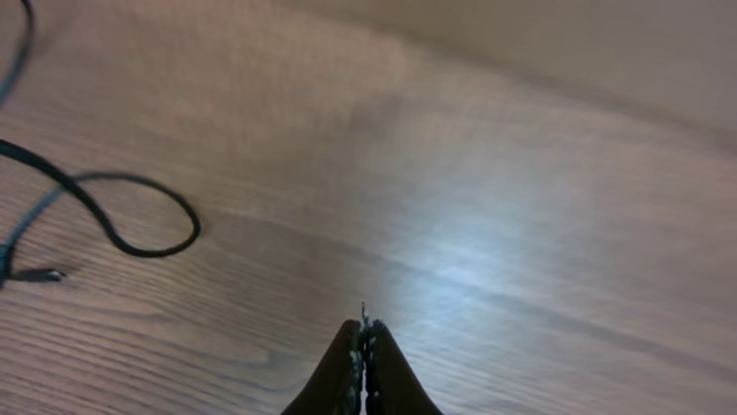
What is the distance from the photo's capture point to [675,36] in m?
0.271

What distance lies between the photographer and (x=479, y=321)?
0.265 metres

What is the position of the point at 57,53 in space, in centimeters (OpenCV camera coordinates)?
(-23.9, -11.8, 28.3)

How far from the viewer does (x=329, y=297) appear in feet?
0.876

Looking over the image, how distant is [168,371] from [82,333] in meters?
0.068

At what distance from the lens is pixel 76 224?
27.1 cm

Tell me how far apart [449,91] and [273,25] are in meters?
0.144

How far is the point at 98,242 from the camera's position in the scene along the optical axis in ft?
0.887

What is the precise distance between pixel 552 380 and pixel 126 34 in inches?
16.04

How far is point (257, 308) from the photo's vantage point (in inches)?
10.48

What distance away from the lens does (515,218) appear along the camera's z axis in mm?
272

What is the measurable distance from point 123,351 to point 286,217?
5.86 inches

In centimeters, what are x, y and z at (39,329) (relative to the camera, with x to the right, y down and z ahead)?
(-23.6, 8.6, 26.5)

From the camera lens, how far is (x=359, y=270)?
0.882 feet
